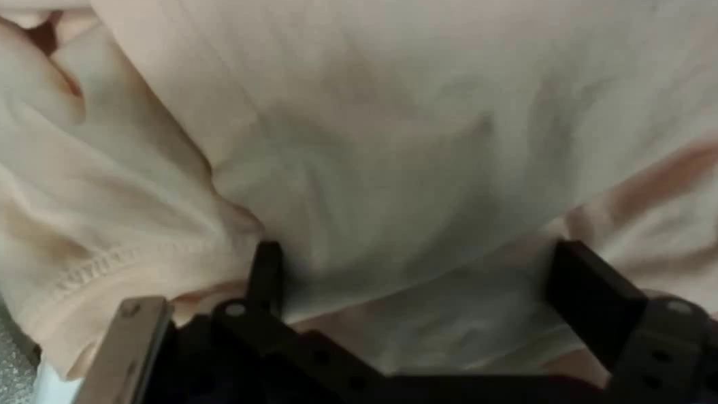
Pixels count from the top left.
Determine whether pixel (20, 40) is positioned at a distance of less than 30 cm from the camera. yes
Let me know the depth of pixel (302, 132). about 14.7 cm
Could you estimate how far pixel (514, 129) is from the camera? about 14.6 cm
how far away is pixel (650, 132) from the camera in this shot about 14.8 cm
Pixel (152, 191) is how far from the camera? about 14.6 cm
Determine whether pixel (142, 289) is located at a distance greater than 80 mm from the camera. yes
